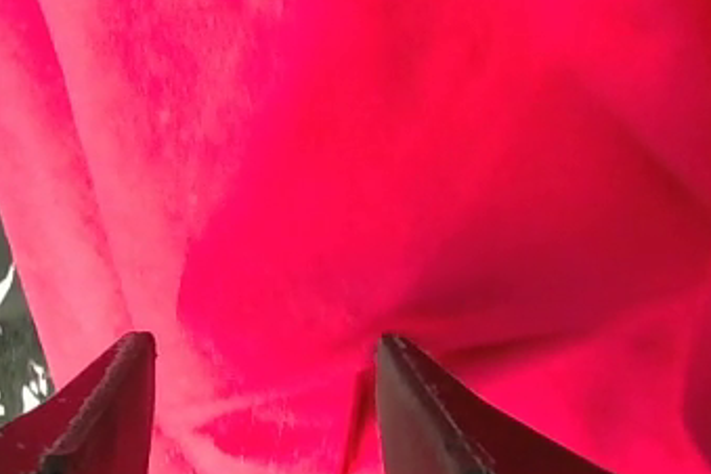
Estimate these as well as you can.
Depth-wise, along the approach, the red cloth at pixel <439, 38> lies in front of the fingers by 2.1cm.
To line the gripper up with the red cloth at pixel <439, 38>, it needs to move 2.7cm right.
